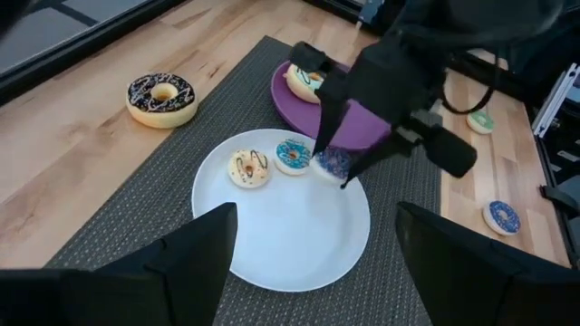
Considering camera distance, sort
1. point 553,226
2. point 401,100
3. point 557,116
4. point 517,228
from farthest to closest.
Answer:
1. point 557,116
2. point 553,226
3. point 517,228
4. point 401,100

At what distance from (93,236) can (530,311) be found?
315mm

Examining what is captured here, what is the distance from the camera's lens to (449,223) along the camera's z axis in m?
0.084

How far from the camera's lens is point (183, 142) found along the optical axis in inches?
13.98

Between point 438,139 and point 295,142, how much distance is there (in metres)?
0.179

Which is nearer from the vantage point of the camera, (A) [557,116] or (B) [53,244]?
(B) [53,244]

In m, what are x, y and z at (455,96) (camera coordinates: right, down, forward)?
(0.335, -0.143, 0.597)

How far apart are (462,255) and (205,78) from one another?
16.84 inches

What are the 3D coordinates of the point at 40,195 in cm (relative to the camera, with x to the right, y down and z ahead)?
(-24.1, 2.8, 27.7)

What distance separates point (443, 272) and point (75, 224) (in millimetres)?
311

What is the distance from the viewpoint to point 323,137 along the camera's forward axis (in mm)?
290

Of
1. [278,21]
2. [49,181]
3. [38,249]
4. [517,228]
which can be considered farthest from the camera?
[278,21]

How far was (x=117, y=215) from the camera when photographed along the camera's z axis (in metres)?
0.284

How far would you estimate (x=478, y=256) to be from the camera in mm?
64

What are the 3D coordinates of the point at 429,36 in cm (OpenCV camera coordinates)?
(10.1, -9.5, 21.4)

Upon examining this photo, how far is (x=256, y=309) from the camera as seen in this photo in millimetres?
268

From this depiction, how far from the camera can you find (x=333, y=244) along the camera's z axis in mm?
320

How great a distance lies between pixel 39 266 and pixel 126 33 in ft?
1.155

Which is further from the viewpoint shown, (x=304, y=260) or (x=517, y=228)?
(x=517, y=228)

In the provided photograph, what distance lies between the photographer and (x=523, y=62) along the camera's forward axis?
2.193 ft

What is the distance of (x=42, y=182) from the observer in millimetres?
284

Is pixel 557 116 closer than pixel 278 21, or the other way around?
pixel 278 21

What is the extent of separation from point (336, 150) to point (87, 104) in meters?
0.303
